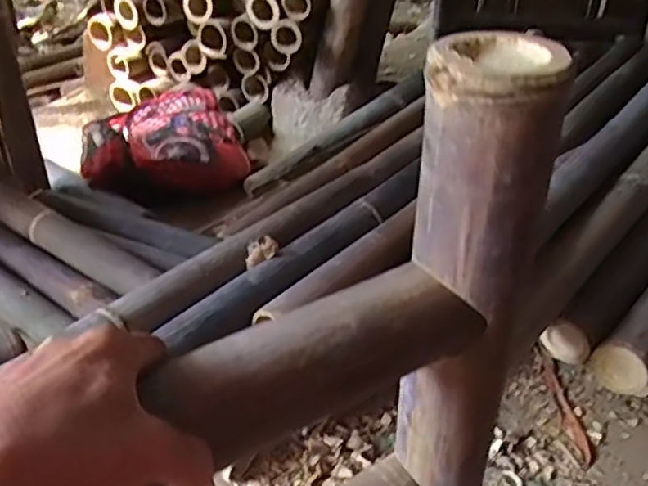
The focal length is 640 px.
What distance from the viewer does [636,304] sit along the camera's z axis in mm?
908

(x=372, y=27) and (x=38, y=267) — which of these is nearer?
(x=38, y=267)

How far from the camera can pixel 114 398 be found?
0.291 m

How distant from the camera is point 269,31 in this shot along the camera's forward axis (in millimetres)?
1463

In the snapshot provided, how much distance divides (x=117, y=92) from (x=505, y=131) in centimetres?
152.5

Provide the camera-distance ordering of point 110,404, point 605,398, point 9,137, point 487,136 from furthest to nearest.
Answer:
1. point 9,137
2. point 605,398
3. point 487,136
4. point 110,404

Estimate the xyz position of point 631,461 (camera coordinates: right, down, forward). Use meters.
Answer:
(0.403, 0.286, 0.840)

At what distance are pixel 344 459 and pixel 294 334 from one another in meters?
0.510

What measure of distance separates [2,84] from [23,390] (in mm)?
1066

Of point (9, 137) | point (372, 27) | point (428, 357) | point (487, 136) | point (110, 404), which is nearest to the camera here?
point (110, 404)

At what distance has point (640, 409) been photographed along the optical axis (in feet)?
2.998

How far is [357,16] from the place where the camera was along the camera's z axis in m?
1.407

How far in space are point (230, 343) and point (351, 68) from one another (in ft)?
4.265

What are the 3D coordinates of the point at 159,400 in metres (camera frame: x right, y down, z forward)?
(-0.087, 0.084, 0.344)

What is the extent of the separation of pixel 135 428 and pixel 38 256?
823 millimetres

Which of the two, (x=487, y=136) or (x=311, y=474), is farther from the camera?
(x=311, y=474)

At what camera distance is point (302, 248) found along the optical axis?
0.908 metres

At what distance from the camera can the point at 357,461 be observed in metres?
0.833

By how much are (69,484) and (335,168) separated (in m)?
1.044

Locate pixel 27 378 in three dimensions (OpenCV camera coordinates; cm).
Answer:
(-13.0, 5.9, 28.5)

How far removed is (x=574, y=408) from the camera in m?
0.916

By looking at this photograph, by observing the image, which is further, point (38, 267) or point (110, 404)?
point (38, 267)

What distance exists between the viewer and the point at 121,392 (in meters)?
0.297
